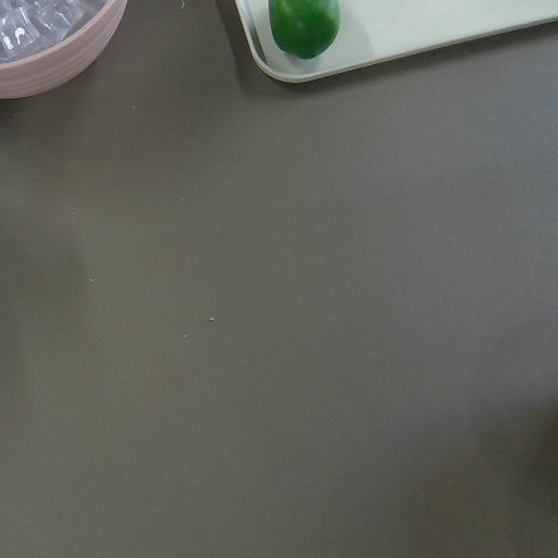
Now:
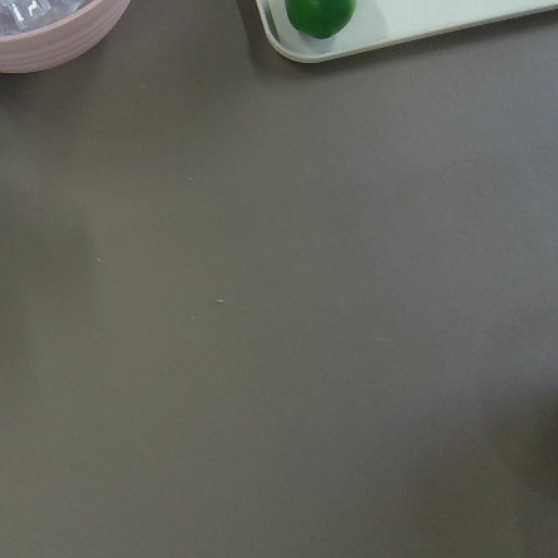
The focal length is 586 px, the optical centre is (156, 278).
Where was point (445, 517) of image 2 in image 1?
[436, 529]
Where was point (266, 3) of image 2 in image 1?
[251, 23]
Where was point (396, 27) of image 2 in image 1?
[379, 45]
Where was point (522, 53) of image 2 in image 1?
[504, 69]
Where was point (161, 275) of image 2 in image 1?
[153, 294]
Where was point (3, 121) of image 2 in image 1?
out of view
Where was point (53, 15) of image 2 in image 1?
[41, 43]
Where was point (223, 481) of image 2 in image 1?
[216, 498]
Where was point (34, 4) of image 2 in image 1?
[22, 32]
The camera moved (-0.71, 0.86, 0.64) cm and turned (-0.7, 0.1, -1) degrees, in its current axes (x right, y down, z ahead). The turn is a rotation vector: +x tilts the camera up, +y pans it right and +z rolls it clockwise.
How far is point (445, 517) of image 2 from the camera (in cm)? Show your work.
Match in image 1: (436, 529)
Lens distortion: small
With the camera's turn undone = (436, 529) rotated by (0.7, -0.1, 1) degrees = (429, 525)
Parallax in x = 429 − 445 = -16 px
Pixels from centre = 429 − 156 = 273 px
Depth = (focal length × move right − pixels from centre × move ahead) ÷ parallax = (586 × (-0.71) − 273 × 0.64) ÷ (-16) = (-416.06 − 174.72) ÷ (-16) = -590.78 ÷ (-16) = 36.9 cm
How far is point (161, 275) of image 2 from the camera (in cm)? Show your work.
Match in image 1: (153, 294)
Lens distortion: small
With the camera's turn undone = (153, 294) rotated by (0.7, -0.1, 1) degrees = (152, 287)
Parallax in y = 287 − 275 = 12 px
Pixels from centre = 287 − 278 = 9 px
Depth = (focal length × move down − pixels from centre × move ahead) ÷ parallax = (586 × 0.86 − 9 × 0.64) ÷ 12 = (503.96 − 5.76) ÷ 12 = 498.2 ÷ 12 = 41.5 cm
